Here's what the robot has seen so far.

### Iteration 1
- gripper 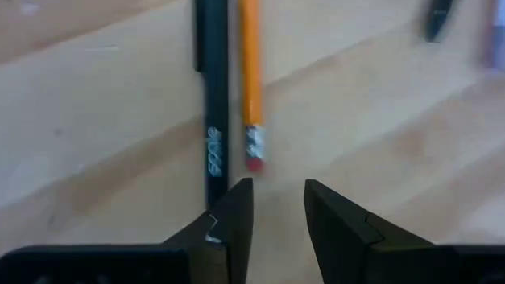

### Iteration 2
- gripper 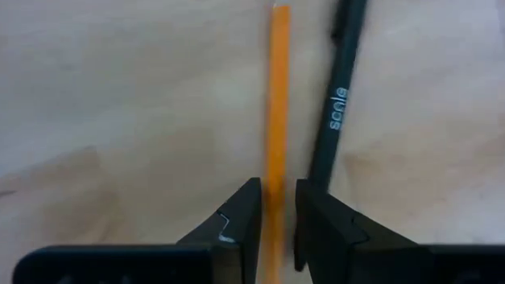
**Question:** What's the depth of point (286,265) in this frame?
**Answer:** 0.113 m

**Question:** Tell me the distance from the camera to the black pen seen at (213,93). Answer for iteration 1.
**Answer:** 0.109 m

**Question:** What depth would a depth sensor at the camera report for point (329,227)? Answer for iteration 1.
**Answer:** 0.077 m

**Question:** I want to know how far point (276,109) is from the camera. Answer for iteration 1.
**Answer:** 0.119 m

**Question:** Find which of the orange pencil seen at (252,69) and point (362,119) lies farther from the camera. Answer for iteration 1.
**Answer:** point (362,119)

